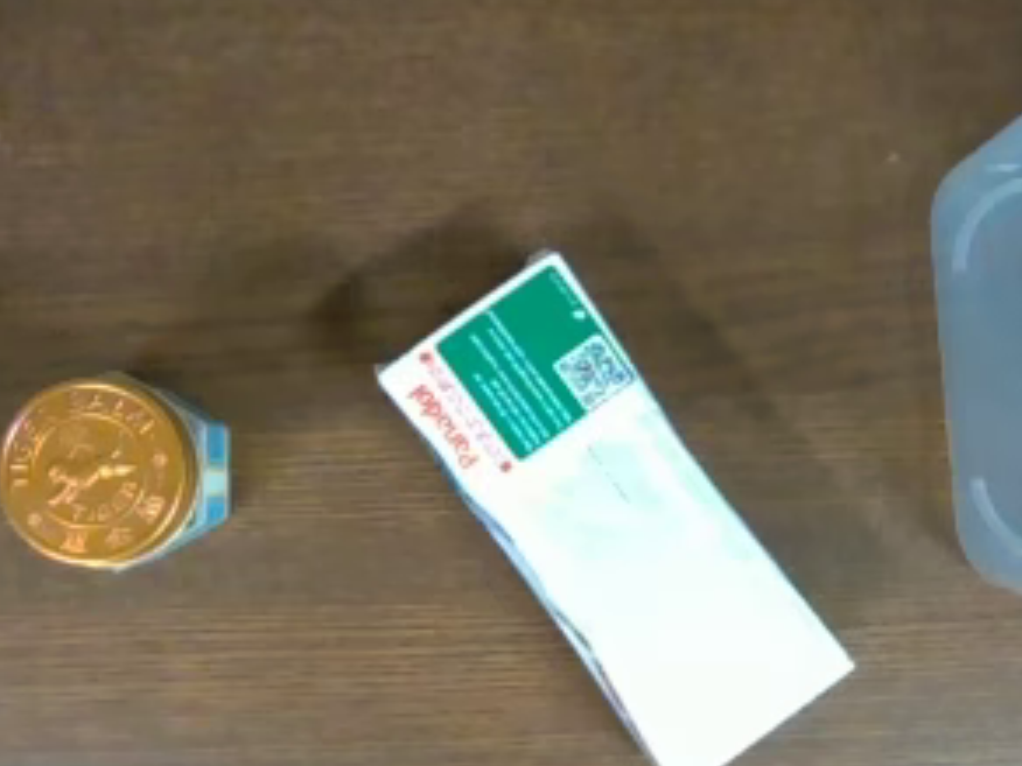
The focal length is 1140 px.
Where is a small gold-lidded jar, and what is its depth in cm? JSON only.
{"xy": [113, 456], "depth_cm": 23.3}
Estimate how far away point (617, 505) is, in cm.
26.2
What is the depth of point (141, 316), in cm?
28.6
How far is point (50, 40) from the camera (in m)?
0.285
